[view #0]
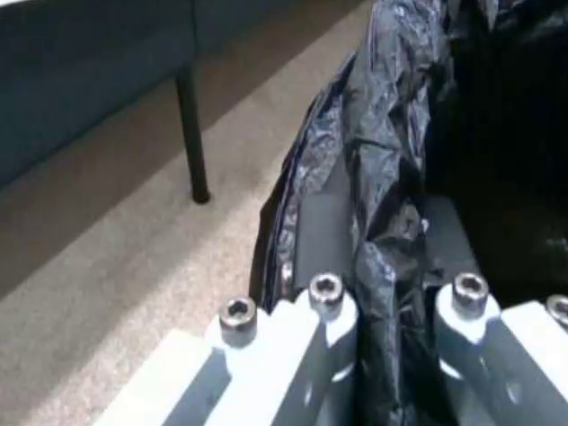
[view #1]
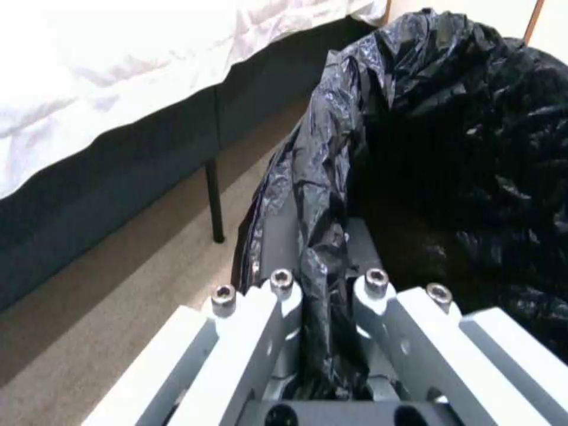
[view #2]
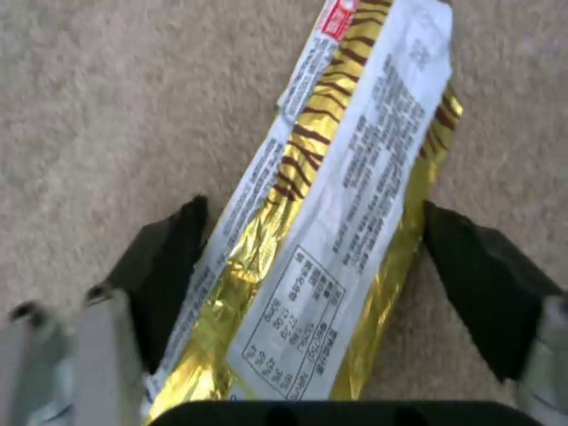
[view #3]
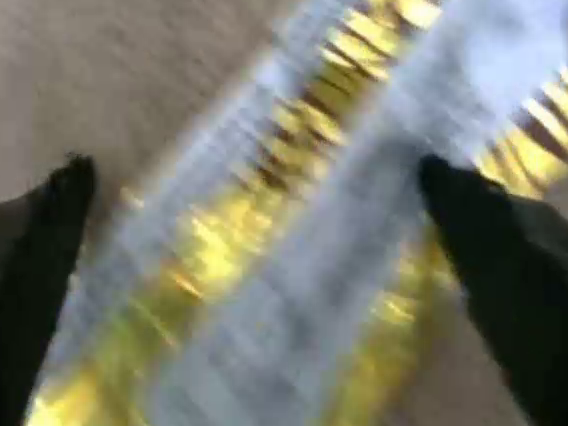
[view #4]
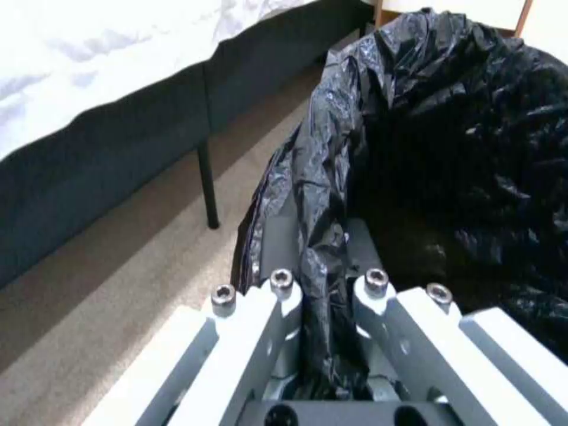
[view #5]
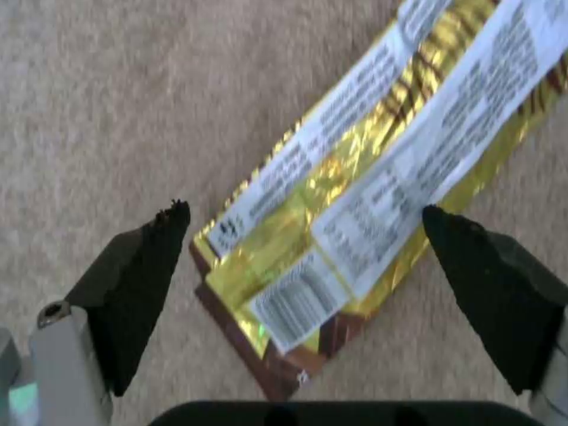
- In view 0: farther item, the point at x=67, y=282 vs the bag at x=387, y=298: point at x=67, y=282
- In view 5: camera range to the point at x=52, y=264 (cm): 17
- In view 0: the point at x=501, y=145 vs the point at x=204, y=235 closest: point at x=501, y=145
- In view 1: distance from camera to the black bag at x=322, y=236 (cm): 10
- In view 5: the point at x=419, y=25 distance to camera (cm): 13
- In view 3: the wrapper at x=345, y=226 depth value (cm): 13
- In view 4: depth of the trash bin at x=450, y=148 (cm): 18
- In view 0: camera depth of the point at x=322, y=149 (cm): 13
